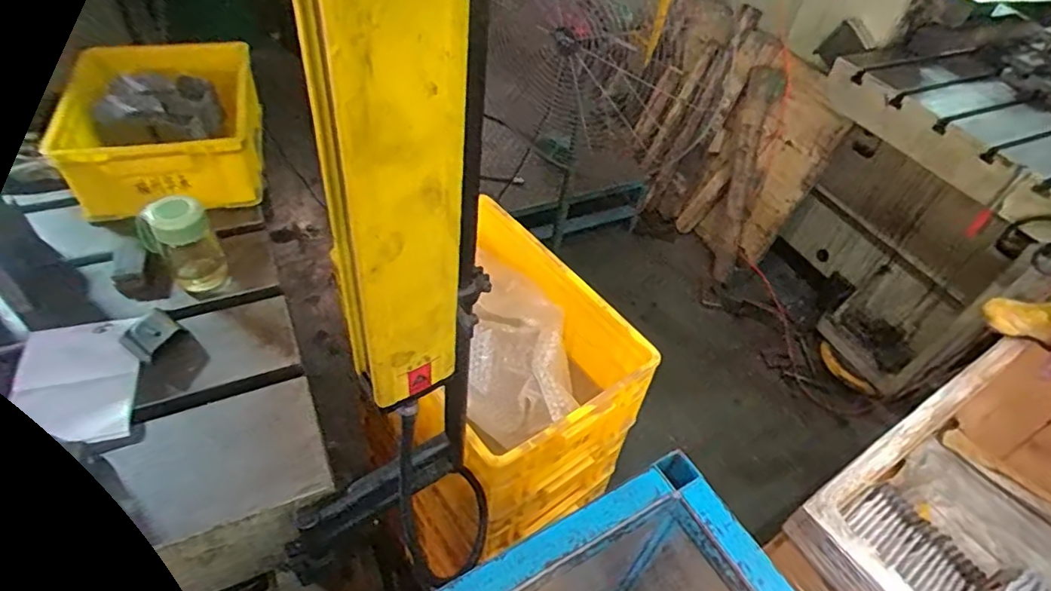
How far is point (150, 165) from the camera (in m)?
0.891
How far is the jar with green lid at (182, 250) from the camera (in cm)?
78.4
